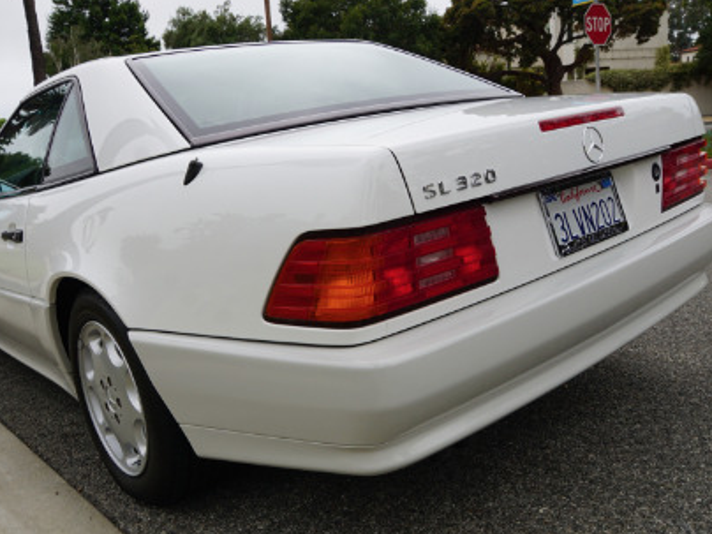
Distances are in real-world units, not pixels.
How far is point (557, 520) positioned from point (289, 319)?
942 millimetres

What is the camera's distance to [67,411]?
3064mm

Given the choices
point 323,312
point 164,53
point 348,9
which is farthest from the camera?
point 348,9

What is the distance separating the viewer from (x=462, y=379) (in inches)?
64.2

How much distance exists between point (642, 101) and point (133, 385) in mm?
1794

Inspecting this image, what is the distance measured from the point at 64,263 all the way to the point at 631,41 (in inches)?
1959

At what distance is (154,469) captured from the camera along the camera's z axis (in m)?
2.06

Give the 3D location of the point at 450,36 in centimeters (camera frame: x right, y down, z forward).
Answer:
(490, -1206, 3716)

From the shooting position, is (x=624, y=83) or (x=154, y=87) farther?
(x=624, y=83)

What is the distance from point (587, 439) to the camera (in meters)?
2.34

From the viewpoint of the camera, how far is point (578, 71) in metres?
42.6

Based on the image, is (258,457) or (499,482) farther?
(499,482)

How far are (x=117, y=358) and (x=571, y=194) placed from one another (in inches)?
54.8

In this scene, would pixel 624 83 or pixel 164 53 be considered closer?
pixel 164 53

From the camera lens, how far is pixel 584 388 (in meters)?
2.76

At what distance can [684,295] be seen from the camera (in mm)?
2447

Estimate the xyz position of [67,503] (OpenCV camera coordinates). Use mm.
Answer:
(-937, 767, 2283)

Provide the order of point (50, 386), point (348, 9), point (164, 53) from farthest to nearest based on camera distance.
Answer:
point (348, 9)
point (50, 386)
point (164, 53)

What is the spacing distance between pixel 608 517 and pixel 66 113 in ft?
7.22

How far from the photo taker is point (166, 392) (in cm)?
186

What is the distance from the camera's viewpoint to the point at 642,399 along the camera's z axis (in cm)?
263

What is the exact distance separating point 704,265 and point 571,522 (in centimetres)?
111

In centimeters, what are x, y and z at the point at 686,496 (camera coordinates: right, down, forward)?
(89, 62, 198)
